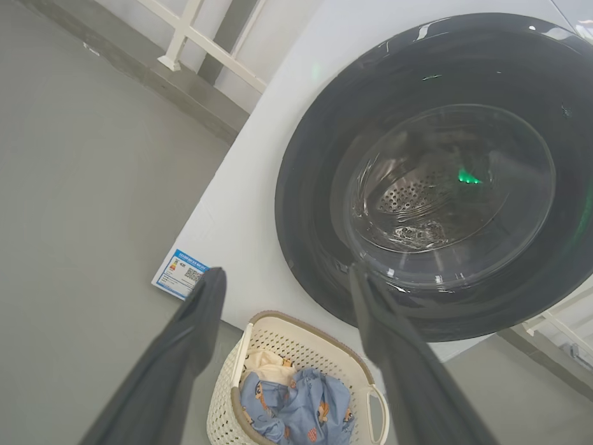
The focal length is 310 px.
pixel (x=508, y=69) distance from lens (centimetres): 33
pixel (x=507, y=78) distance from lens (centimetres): 34
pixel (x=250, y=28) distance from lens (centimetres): 103
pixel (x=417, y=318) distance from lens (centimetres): 53
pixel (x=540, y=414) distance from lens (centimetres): 120
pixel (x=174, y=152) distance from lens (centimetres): 94
